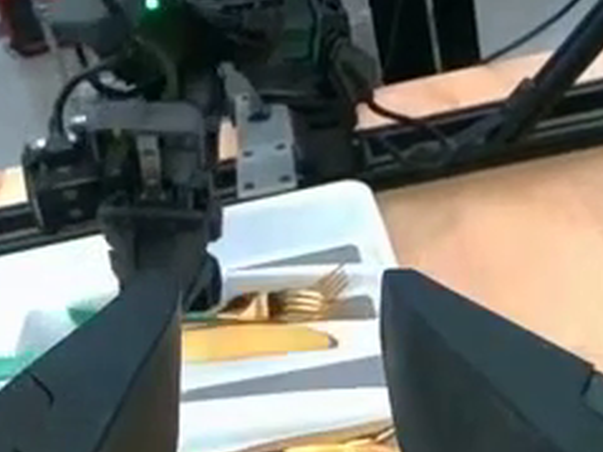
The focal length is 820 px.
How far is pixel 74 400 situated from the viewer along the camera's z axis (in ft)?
0.220

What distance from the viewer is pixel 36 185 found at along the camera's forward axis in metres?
0.454

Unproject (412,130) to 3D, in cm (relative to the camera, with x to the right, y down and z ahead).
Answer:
(9.4, -8.4, 71.7)

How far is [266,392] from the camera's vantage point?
1.730ft

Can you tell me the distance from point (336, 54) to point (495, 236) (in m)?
0.175

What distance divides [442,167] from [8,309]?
36.0 centimetres

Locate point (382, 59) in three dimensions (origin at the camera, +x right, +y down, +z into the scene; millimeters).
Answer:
(105, -223, 1094)

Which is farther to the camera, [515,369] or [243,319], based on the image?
[243,319]

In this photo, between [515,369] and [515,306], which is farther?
[515,306]

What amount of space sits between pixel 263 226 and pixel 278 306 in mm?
81

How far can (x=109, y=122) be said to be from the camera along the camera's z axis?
390 millimetres

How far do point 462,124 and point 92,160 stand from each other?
0.364 metres

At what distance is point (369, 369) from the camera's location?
0.527m

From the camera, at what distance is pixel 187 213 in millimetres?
429

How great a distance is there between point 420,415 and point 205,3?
0.437 meters

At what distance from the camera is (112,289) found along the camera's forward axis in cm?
58.8

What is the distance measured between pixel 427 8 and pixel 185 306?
28.25 inches

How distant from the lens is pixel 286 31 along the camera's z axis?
559 millimetres

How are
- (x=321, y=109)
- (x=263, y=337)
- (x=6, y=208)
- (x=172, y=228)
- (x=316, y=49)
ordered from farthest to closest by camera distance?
(x=6, y=208)
(x=321, y=109)
(x=316, y=49)
(x=263, y=337)
(x=172, y=228)

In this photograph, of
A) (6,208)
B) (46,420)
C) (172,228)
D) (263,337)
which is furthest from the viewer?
(6,208)

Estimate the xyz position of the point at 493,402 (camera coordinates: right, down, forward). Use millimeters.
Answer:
(17, 16, 77)

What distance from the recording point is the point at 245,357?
53.8 centimetres

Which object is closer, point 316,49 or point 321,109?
point 316,49
